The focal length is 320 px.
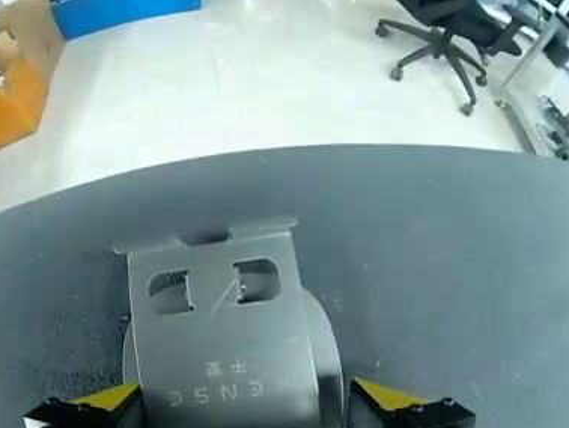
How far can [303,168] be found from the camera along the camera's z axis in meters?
0.15

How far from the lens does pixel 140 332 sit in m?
0.09

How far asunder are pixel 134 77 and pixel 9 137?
62.9 cm

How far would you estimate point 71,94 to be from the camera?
44.60 inches

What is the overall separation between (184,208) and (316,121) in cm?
106.9

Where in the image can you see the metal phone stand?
[228, 339]

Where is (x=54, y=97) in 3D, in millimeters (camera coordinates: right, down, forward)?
(-1024, -610, 1128)

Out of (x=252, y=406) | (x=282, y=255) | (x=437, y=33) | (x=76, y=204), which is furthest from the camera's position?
(x=437, y=33)

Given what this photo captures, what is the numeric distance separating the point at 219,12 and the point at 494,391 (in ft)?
5.99

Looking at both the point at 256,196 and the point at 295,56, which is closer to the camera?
the point at 256,196

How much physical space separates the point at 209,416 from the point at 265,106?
115.8cm

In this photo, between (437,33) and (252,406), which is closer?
(252,406)

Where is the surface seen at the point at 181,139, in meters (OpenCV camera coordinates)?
(-0.346, -0.268, 1.041)

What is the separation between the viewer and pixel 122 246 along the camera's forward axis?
12.5 cm

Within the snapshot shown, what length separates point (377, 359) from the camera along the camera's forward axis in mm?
117

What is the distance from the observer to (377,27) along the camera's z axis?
1482 mm

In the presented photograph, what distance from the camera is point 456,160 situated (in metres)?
0.17

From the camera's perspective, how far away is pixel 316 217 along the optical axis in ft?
0.46
